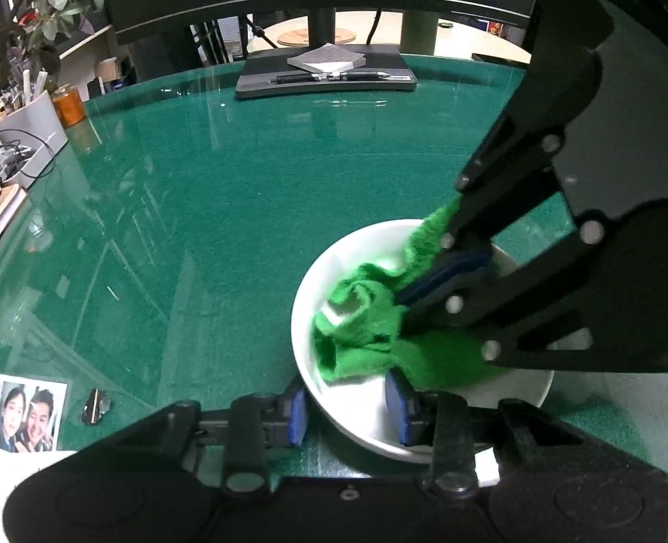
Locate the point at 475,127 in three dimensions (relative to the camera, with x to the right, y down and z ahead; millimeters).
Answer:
(149, -156, 340)

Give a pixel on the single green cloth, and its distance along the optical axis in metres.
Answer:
[369, 327], 0.156 metres

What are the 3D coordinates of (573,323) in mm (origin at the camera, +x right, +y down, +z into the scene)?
(69, 14, 85)

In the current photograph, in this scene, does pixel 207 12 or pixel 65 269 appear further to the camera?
pixel 207 12

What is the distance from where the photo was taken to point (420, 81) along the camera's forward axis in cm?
41.7

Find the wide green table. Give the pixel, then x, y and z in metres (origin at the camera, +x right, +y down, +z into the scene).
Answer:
(230,212), at (-0.078, -0.045, 0.259)

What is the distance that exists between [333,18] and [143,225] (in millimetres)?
383

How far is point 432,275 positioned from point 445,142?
0.22 m

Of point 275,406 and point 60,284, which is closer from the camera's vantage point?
point 275,406

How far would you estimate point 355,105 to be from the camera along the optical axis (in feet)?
1.20

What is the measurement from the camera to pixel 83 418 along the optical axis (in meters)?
0.16

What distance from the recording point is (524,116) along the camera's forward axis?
11.4cm

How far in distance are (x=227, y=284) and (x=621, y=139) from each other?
214mm

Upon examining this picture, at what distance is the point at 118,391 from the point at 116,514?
0.537ft

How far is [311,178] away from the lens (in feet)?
0.92

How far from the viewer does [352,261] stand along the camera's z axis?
173 millimetres

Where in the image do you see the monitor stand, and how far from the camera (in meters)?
(269,66), 0.418 meters

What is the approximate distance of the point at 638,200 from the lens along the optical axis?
2.65 inches

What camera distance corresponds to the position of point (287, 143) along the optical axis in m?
0.32
